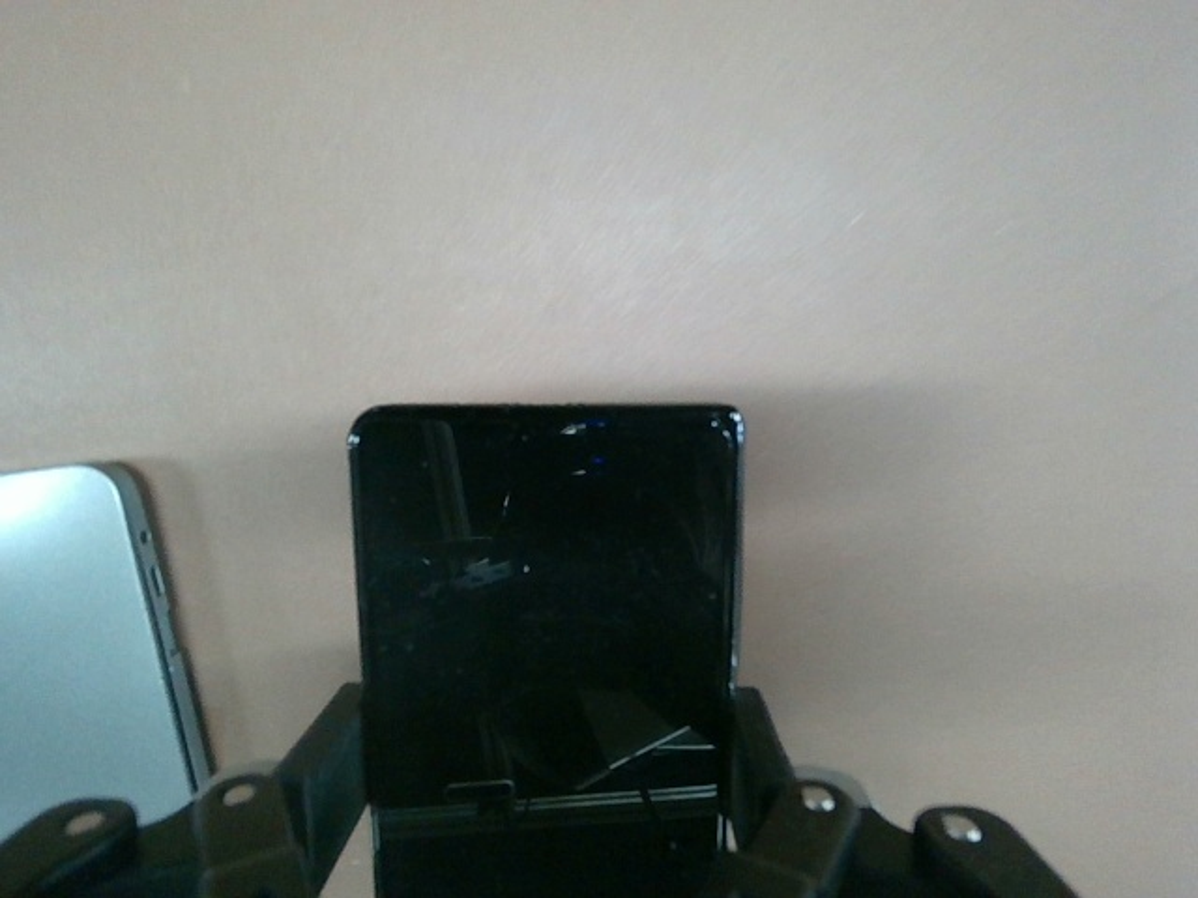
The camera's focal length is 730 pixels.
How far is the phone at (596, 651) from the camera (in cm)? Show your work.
Actual size ≈ 6.9 cm
Edge pixels: (362, 651), (734, 651)
Size in pixels = 734 - 362 = 372 px
Distance = focal length · actual size / size in pixels = 730 · 6.9 / 372 = 13.5 cm
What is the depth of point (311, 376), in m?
0.19
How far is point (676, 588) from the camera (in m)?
0.13
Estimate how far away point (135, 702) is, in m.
0.20
